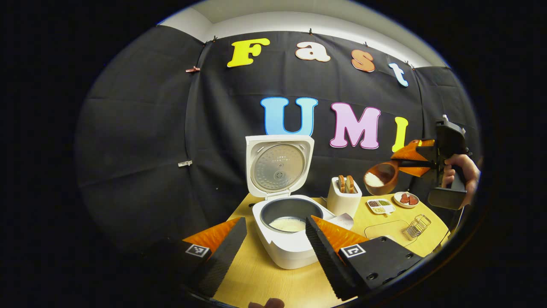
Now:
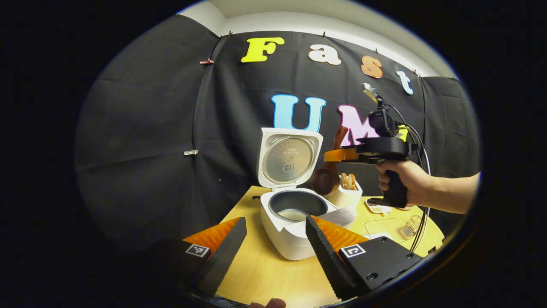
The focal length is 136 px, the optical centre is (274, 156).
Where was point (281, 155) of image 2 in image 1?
[270, 163]
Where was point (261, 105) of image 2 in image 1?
[251, 110]
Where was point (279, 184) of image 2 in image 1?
[271, 192]
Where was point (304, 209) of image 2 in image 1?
[299, 216]
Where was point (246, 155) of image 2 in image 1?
[240, 162]
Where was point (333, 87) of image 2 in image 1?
[324, 85]
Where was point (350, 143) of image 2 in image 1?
[347, 142]
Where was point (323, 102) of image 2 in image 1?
[314, 102]
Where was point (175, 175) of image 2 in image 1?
[171, 186]
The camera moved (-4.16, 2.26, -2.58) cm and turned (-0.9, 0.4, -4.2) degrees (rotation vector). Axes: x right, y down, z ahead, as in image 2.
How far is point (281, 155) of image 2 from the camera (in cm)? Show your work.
Match in image 1: (270, 163)
Lens distortion: small
Without the rotation = (270, 163) rotated by (0.9, -0.4, 4.2) degrees = (269, 161)
Shift in x = 269 − 281 = -12 px
Pixels from centre = 269 − 274 = -5 px
Depth = (focal length × move right − pixels from centre × move ahead) ÷ shift = (136 × (-4.16) − (-5) × (-2.58)) ÷ (-12) = (-565.76 − 12.9) ÷ (-12) = -578.66 ÷ (-12) = 48.2 cm
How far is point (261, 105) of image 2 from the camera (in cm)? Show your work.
Match in image 1: (251, 110)
Lens distortion: too large to triangulate
Depth ≈ 76.6 cm
